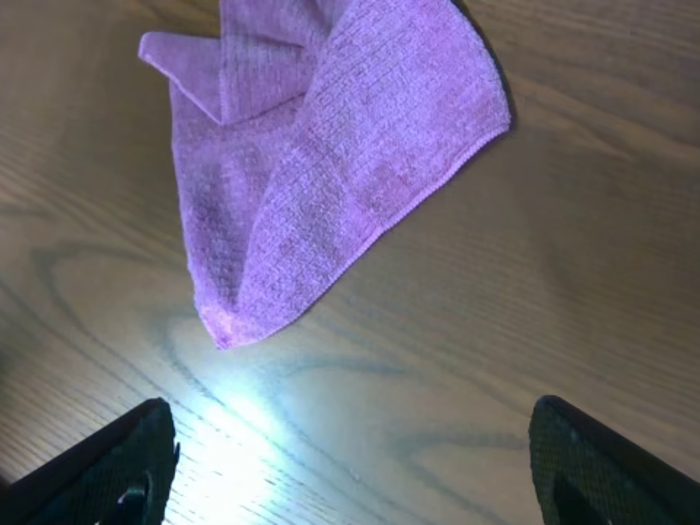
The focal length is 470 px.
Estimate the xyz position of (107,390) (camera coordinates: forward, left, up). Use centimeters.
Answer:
(33.8, 17.5, -9.2)

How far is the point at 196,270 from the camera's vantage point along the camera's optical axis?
1.069 feet

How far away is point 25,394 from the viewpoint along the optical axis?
34.9 cm

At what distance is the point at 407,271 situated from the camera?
12.36 inches

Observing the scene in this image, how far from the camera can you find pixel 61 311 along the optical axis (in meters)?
0.35

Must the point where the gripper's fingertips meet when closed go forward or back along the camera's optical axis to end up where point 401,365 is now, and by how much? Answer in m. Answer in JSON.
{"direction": "forward", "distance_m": 0.211}

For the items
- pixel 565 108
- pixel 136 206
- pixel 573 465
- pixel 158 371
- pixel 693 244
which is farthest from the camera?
pixel 136 206

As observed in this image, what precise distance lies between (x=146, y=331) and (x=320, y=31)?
24.7 cm

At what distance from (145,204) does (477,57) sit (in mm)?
260

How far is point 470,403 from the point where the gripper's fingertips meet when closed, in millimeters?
220

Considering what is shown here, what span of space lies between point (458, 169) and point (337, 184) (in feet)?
0.27

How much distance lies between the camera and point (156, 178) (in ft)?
1.17

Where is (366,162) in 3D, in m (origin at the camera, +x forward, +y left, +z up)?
(0.323, -0.011, 0.068)

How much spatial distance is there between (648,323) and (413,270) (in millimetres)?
144

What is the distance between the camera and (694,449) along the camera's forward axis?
270 mm

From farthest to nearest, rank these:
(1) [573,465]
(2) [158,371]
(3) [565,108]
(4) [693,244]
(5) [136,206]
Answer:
(5) [136,206] → (2) [158,371] → (3) [565,108] → (4) [693,244] → (1) [573,465]

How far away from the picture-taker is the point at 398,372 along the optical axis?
305mm

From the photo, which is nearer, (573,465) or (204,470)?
(573,465)

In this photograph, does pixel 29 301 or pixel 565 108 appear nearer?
pixel 565 108

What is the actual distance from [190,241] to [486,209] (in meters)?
0.20

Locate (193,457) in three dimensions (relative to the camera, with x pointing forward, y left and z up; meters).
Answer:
(0.320, 0.107, -0.132)

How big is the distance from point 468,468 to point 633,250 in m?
0.17

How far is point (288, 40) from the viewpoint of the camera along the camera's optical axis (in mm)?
339

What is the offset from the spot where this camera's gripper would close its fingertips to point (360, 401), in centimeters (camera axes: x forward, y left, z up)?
(21.1, -0.8, -5.6)

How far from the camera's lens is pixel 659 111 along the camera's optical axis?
30.2 cm

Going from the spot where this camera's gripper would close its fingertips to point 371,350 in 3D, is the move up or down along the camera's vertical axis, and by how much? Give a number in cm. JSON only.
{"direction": "down", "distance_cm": 2.3}

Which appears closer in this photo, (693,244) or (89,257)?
(693,244)
